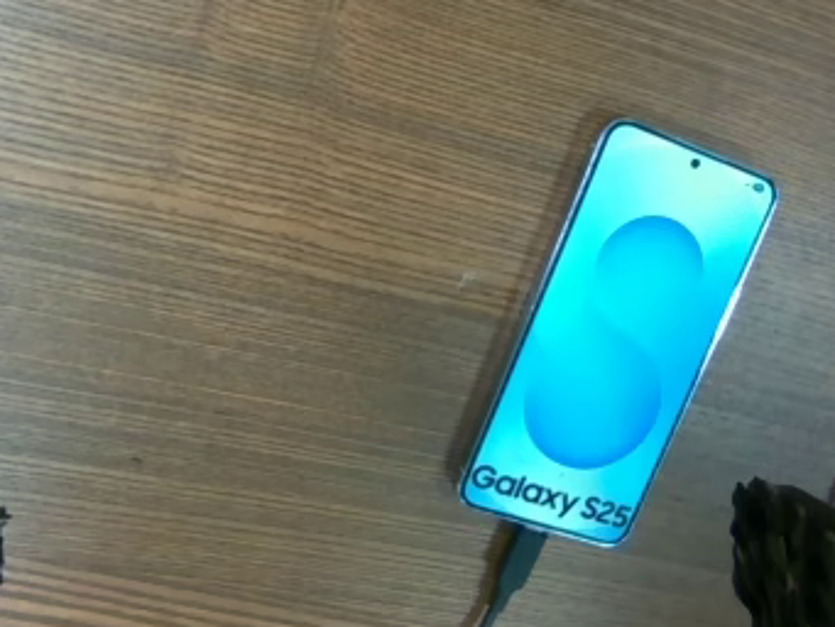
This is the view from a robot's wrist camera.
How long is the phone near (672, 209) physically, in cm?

About 14.6 cm.

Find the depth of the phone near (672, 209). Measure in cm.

About 27.3 cm.

